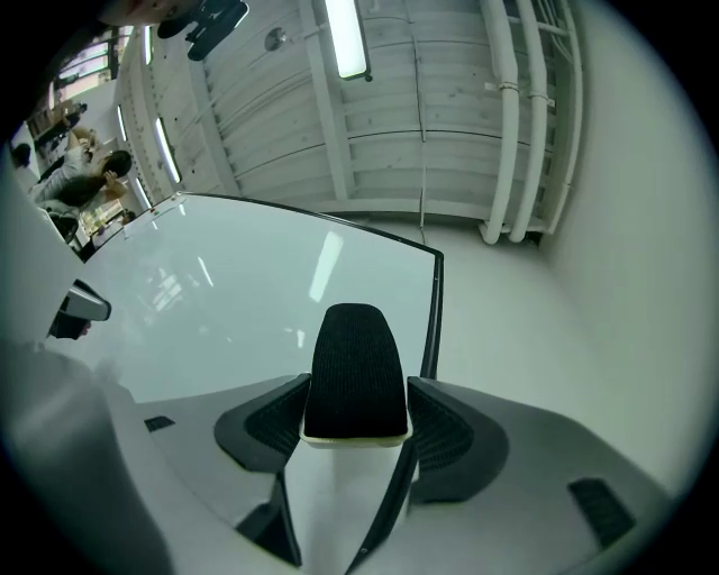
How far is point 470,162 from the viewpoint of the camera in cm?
93.5

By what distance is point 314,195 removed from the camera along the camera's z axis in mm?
1577

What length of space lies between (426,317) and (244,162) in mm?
2518

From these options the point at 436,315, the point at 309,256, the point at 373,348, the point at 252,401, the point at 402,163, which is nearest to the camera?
the point at 252,401

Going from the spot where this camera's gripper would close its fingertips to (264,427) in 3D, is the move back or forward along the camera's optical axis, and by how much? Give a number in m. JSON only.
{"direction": "back", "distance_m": 0.048}

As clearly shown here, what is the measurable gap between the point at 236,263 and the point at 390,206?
4.052 feet

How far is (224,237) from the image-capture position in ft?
0.981

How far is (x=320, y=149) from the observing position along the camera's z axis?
1.237 metres

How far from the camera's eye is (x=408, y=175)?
3.873 feet

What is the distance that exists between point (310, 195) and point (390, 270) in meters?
1.709

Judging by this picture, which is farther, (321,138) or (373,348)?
(321,138)

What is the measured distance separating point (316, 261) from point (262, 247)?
114 millimetres

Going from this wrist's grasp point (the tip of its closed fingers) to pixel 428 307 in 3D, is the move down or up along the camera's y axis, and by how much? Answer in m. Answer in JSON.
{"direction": "up", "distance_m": 0.029}

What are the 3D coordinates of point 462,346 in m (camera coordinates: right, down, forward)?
(0.367, 0.198, 0.538)

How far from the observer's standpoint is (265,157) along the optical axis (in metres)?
1.414

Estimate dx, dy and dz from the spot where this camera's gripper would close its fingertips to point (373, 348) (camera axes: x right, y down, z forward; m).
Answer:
(0.016, -0.015, 0.004)

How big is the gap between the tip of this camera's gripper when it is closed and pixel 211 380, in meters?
0.164

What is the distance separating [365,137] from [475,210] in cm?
101.4

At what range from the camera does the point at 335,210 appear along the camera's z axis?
1418 millimetres

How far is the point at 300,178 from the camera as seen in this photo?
148.5 cm

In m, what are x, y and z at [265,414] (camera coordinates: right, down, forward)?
(-0.042, 0.055, 0.060)

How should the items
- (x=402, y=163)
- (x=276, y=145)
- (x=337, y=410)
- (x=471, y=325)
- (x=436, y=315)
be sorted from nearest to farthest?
(x=337, y=410), (x=436, y=315), (x=471, y=325), (x=402, y=163), (x=276, y=145)

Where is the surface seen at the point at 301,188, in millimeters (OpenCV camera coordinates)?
(-605, -1079, 1560)

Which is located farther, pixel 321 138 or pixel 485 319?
pixel 321 138

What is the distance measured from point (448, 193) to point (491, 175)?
36.3 cm

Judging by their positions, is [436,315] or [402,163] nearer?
[436,315]

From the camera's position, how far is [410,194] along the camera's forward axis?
127.4 cm
